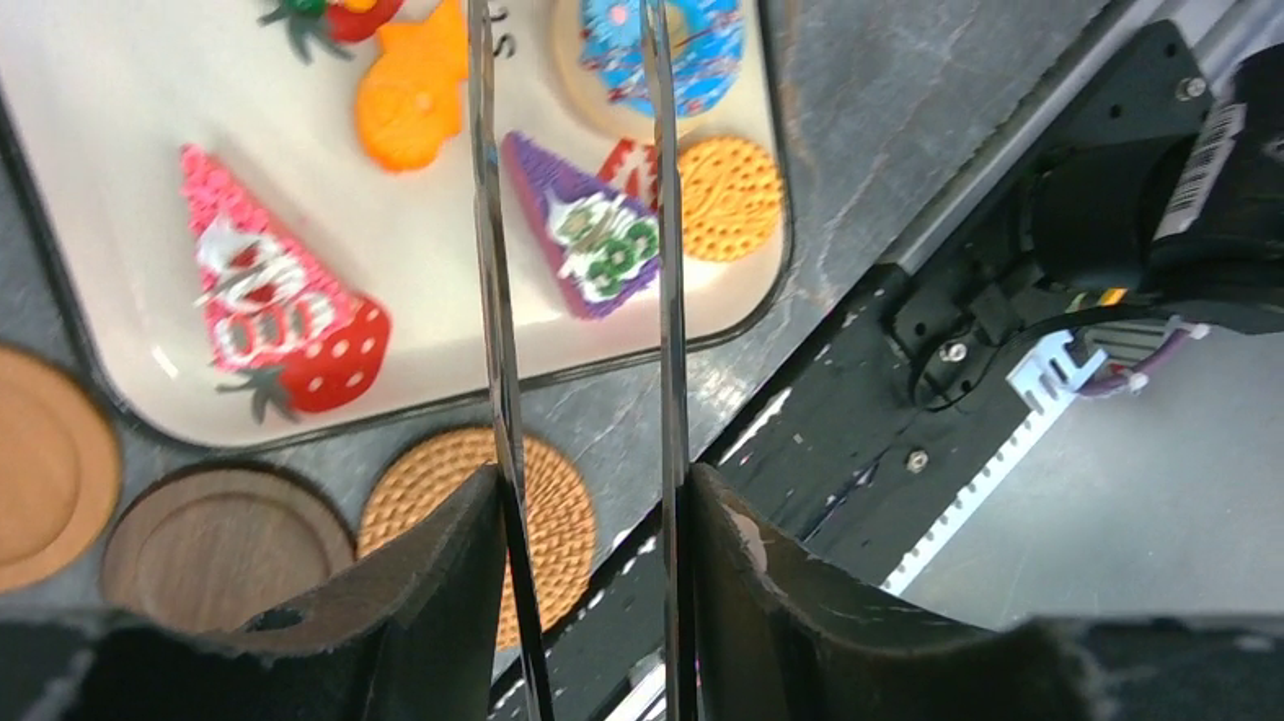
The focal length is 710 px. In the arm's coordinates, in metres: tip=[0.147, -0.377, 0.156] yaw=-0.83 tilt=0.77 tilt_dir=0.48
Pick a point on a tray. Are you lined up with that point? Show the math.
Tray: at (128, 80)
Where the gripper would land if lowered vertically: (511, 390)
Offset right in the picture ≈ -0.125 m
Offset up in the picture ≈ 0.109 m
Picture right, in the arm's axes = (cos(yaw), sin(yaw)) = (cos(-0.83), sin(-0.83)) = (0.675, -0.738)
Picture up, in the arm's axes = (-sin(yaw), cos(yaw)) = (0.738, 0.675)
Move = offset right * picture right + offset up * picture up = -0.125 * (0.675, -0.738) + 0.109 * (0.738, 0.675) = (-0.004, 0.166) m
New position = tip + move = (0.147, -0.377) + (-0.004, 0.166) = (0.143, -0.211) m
Length of the move = sqrt((-0.004)^2 + 0.166^2) = 0.166 m
Lined up (within 0.02 m)? 0.166 >= 0.02, so no
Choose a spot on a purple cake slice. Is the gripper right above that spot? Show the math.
Purple cake slice: at (594, 227)
Where the gripper would land if lowered vertically: (511, 390)
Offset right in the picture ≈ 0.026 m
Offset up in the picture ≈ 0.061 m
Picture right, in the arm's axes = (cos(yaw), sin(yaw)) = (cos(-0.83), sin(-0.83)) = (0.675, -0.738)
Picture up, in the arm's axes = (-sin(yaw), cos(yaw)) = (0.738, 0.675)
Move = offset right * picture right + offset up * picture up = 0.026 * (0.675, -0.738) + 0.061 * (0.738, 0.675) = (0.063, 0.022) m
New position = tip + move = (0.147, -0.377) + (0.063, 0.022) = (0.210, -0.355) m
Length of the move = sqrt(0.063^2 + 0.022^2) = 0.067 m
Lined up (within 0.02 m)? 0.067 >= 0.02, so no
